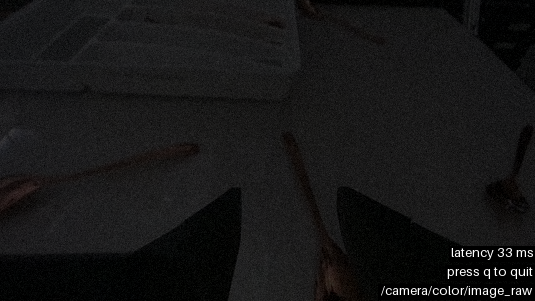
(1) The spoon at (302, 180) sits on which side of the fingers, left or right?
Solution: right
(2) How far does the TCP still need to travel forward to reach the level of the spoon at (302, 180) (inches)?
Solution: 5.5 inches
